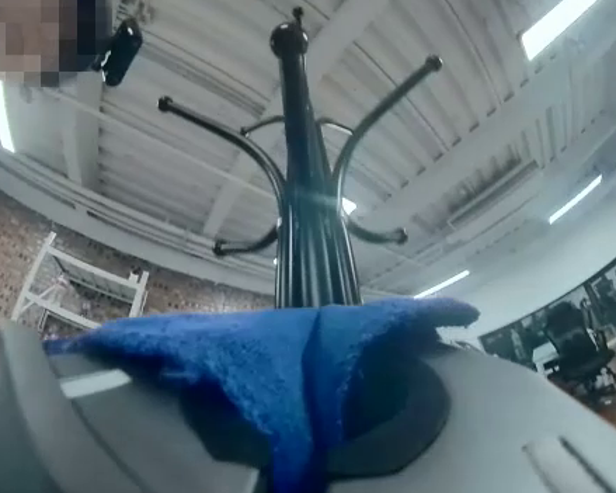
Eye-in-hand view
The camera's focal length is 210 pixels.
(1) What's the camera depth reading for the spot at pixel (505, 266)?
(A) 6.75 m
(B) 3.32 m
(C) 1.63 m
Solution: B
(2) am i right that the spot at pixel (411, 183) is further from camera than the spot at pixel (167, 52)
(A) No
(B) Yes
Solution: B
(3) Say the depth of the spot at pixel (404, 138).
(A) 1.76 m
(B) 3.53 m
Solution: A
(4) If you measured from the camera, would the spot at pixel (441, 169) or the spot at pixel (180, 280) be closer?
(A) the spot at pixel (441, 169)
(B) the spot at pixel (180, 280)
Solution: A
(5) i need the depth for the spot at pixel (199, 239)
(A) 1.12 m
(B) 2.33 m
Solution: B
